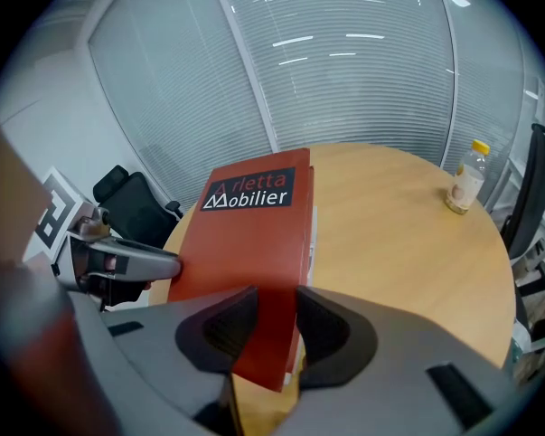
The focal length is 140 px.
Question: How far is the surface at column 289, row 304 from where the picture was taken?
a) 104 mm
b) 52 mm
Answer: a

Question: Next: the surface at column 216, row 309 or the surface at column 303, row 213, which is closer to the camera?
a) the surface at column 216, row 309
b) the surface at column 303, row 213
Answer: a

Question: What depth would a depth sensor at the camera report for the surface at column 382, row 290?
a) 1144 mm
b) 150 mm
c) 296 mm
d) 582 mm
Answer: b

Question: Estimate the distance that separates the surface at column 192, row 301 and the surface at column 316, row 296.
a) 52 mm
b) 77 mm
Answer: b

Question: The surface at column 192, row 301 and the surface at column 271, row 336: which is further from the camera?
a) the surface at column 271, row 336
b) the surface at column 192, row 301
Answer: a

